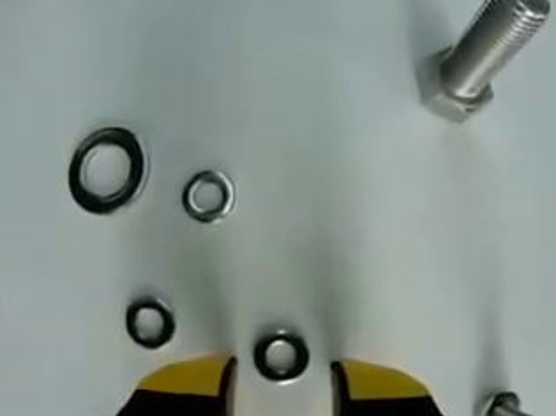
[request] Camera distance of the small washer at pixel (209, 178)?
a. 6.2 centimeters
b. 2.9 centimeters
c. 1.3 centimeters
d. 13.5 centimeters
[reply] d
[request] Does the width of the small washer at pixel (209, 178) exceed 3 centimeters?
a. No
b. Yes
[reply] a
